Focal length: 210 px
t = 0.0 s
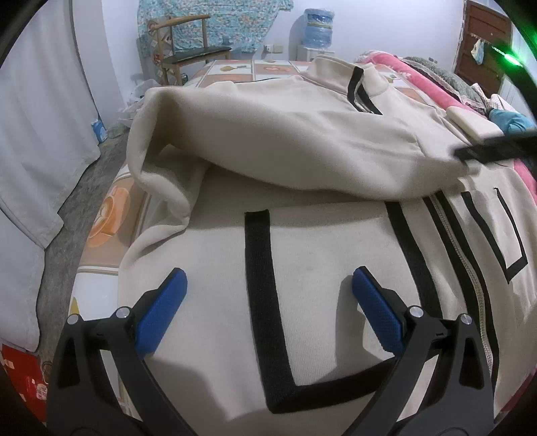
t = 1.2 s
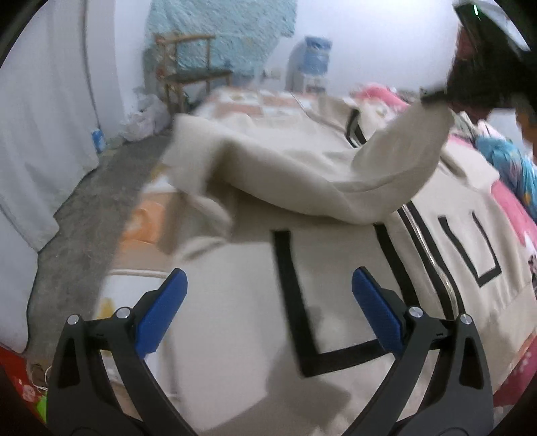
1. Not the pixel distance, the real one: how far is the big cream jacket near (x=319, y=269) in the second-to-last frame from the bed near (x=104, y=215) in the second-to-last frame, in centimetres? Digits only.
18.2
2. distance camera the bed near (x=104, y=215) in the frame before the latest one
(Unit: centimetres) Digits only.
14.3
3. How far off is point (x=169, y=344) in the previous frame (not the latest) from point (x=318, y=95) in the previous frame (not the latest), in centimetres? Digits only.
31.8
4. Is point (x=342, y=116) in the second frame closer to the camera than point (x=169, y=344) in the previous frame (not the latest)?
No.
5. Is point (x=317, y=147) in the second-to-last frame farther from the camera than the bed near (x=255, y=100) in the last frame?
No.
